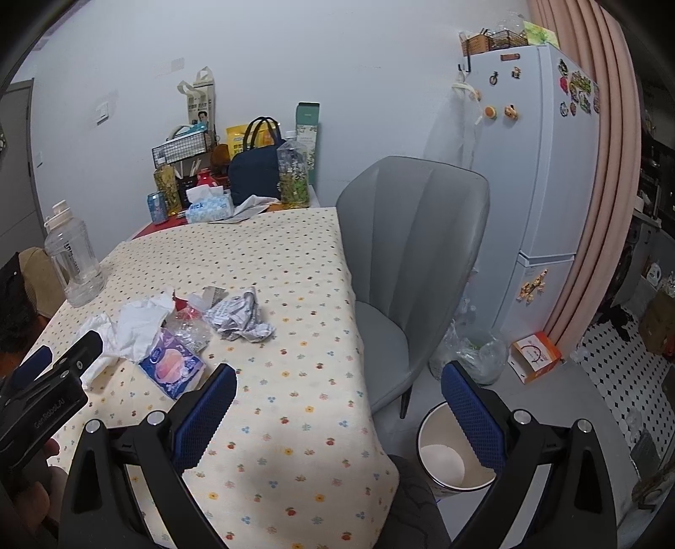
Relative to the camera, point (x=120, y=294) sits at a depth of 0.39 m.
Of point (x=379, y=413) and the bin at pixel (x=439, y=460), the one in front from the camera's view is the bin at pixel (x=439, y=460).
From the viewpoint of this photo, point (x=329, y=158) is 1.03 m away.
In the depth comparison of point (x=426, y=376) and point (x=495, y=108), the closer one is point (x=495, y=108).
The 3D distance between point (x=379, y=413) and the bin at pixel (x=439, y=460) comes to 0.38 m.
